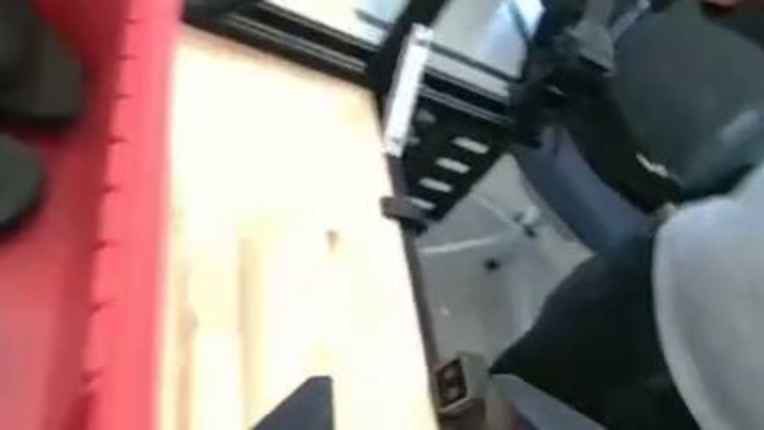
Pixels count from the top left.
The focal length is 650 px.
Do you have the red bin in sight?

yes

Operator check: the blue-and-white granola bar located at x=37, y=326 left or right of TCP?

I can't find the blue-and-white granola bar in this picture.

